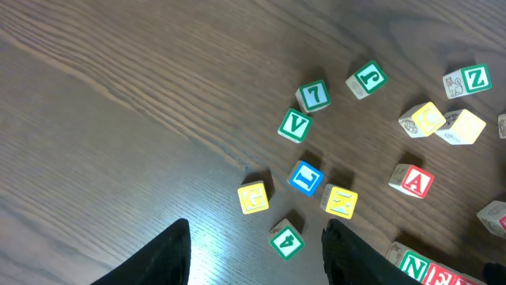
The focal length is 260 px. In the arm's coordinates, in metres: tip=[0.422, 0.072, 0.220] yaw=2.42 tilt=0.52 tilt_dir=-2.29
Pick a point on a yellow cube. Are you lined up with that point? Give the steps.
Yellow cube: at (254, 200)
Going straight down, the gripper lands at: (254, 184)
Offset right in the picture: about 0.000 m
Offset up in the picture: about -0.018 m
Picture right, in the arm's axes = (cos(yaw), sin(yaw)) = (cos(2.42), sin(2.42)) = (-0.751, 0.661)
Picture up, in the arm's axes = (-sin(yaw), cos(yaw)) = (-0.661, -0.751)
Move = offset right * picture right + offset up * picture up = 0.000 * (-0.751, 0.661) + (-0.018) * (-0.661, -0.751) = (0.012, 0.014) m
Target = tip + move = (0.422, 0.072) + (0.012, 0.014) = (0.434, 0.086) m
Length of the move = sqrt(0.012^2 + 0.014^2) = 0.018 m
Lined up (within 0.02 m)? 0.018 < 0.02, so yes
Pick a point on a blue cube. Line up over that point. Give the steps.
Blue cube: at (304, 179)
Going straight down, the gripper lands at: (254, 184)
Offset right in the picture: about 0.057 m
Offset up in the picture: about 0.006 m
Picture right, in the arm's axes = (cos(yaw), sin(yaw)) = (cos(2.42), sin(2.42)) = (-0.751, 0.661)
Picture up, in the arm's axes = (-sin(yaw), cos(yaw)) = (-0.661, -0.751)
Move = offset right * picture right + offset up * picture up = 0.057 * (-0.751, 0.661) + 0.006 * (-0.661, -0.751) = (-0.047, 0.033) m
Target = tip + move = (0.422, 0.072) + (-0.047, 0.033) = (0.375, 0.105) m
Length of the move = sqrt((-0.047)^2 + 0.033^2) = 0.057 m
Lined up already (within 0.02 m)? 0.057 >= 0.02, so no
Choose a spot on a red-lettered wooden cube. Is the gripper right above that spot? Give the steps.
Red-lettered wooden cube: at (412, 180)
Going straight down, the gripper lands at: (254, 184)
Offset right in the picture: about 0.177 m
Offset up in the picture: about 0.006 m
Picture right, in the arm's axes = (cos(yaw), sin(yaw)) = (cos(2.42), sin(2.42)) = (-0.751, 0.661)
Picture up, in the arm's axes = (-sin(yaw), cos(yaw)) = (-0.661, -0.751)
Move = offset right * picture right + offset up * picture up = 0.177 * (-0.751, 0.661) + 0.006 * (-0.661, -0.751) = (-0.137, 0.112) m
Target = tip + move = (0.422, 0.072) + (-0.137, 0.112) = (0.285, 0.184) m
Length of the move = sqrt((-0.137)^2 + 0.112^2) = 0.177 m
Lined up (within 0.02 m)? 0.177 >= 0.02, so no
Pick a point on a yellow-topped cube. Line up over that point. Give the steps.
Yellow-topped cube: at (421, 122)
Going straight down, the gripper lands at: (254, 184)
Offset right in the picture: about 0.189 m
Offset up in the picture: about 0.072 m
Picture right, in the arm's axes = (cos(yaw), sin(yaw)) = (cos(2.42), sin(2.42)) = (-0.751, 0.661)
Picture up, in the arm's axes = (-sin(yaw), cos(yaw)) = (-0.661, -0.751)
Move = offset right * picture right + offset up * picture up = 0.189 * (-0.751, 0.661) + 0.072 * (-0.661, -0.751) = (-0.190, 0.071) m
Target = tip + move = (0.422, 0.072) + (-0.190, 0.071) = (0.232, 0.143) m
Length of the move = sqrt((-0.190)^2 + 0.071^2) = 0.203 m
Lined up already (within 0.02 m)? 0.203 >= 0.02, so no
